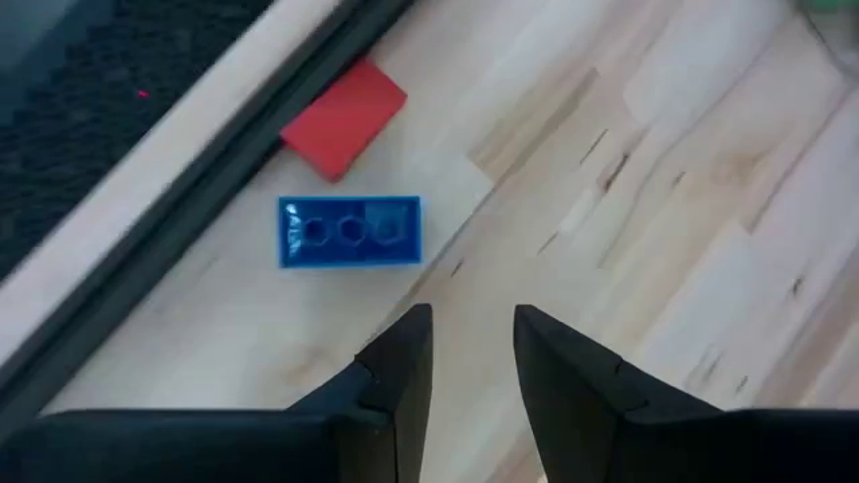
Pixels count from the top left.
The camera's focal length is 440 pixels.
From the blue block at pixel (348, 231), the jaws are off to the right as seen in the photo.
Looking at the gripper, you'd find the red block at pixel (346, 120) off to the left in this shot.
the on-screen vertical direction for getting the red block at pixel (346, 120) to the blue block at pixel (348, 231) is down
